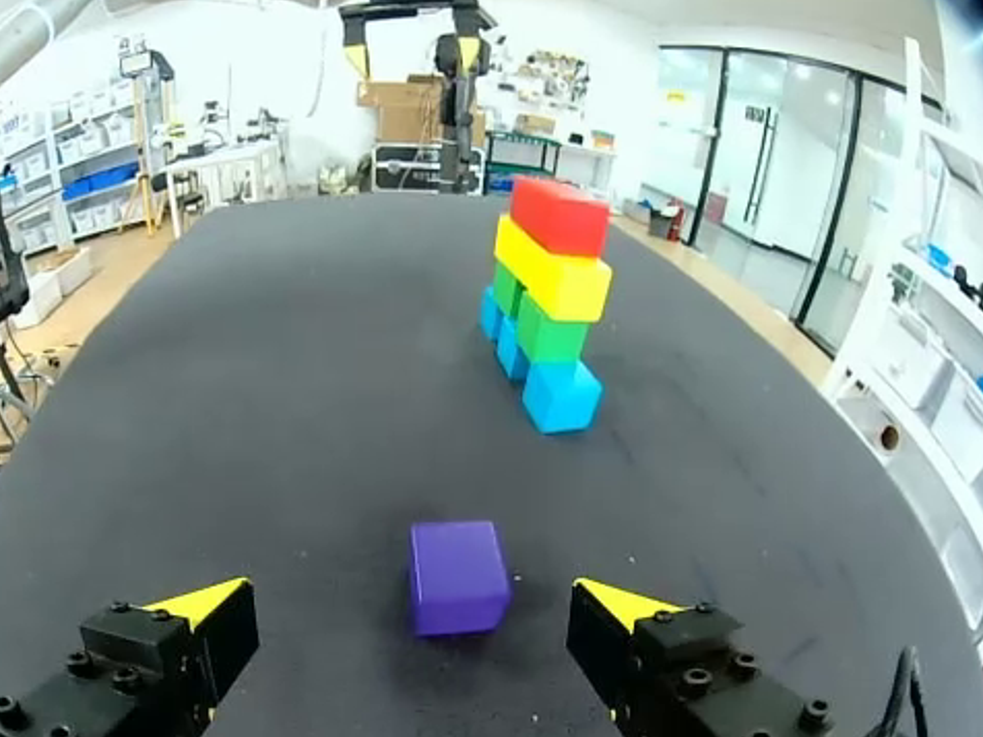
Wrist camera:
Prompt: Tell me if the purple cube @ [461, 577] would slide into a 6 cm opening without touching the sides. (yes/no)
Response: yes

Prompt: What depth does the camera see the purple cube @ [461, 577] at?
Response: about 13.4 cm

